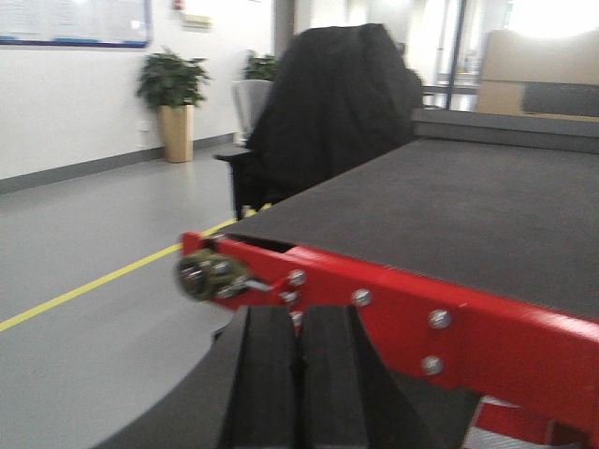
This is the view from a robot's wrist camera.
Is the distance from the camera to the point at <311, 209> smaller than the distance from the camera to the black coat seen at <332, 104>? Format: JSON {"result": true}
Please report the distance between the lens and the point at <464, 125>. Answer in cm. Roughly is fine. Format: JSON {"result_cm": 109}
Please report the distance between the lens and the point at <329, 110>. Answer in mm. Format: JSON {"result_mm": 1547}
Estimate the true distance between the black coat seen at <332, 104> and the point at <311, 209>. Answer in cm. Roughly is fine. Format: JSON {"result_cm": 93}
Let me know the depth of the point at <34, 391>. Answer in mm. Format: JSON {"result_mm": 1513}
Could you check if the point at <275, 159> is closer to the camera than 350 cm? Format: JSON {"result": true}
